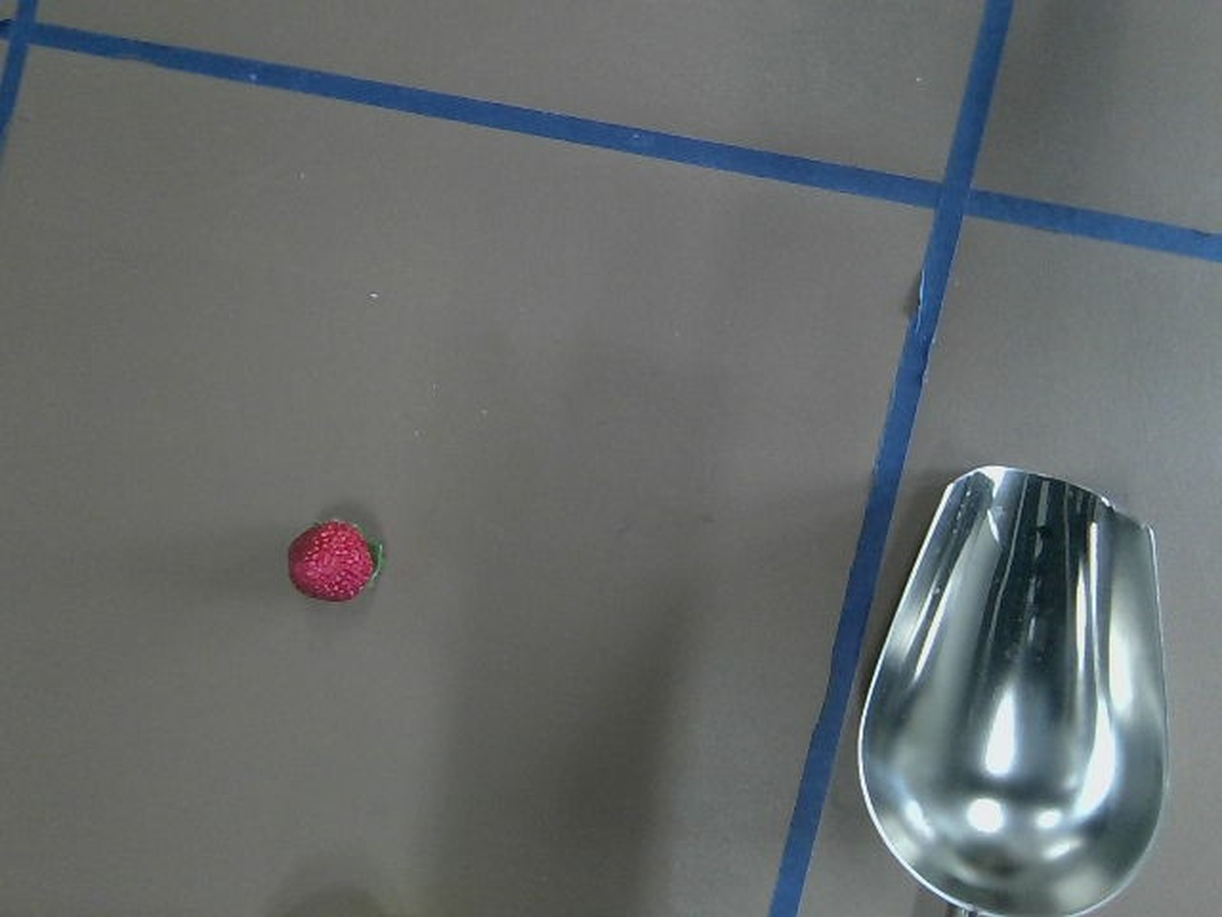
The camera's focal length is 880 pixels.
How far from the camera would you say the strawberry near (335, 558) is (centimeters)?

33.7

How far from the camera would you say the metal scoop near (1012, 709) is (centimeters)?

30.9

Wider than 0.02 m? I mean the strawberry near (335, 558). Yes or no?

Yes

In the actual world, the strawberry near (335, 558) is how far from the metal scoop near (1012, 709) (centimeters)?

25.3

